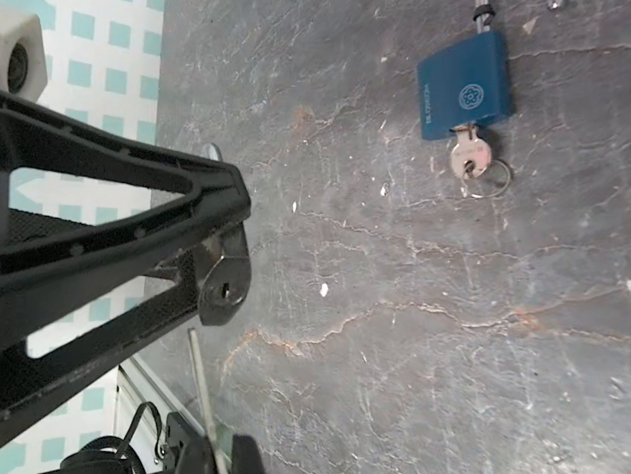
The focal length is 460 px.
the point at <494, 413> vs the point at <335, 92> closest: the point at <494, 413>
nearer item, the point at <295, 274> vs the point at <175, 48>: the point at <295, 274>
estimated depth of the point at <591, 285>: 18.9 centimeters
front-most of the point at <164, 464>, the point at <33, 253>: the point at <33, 253>
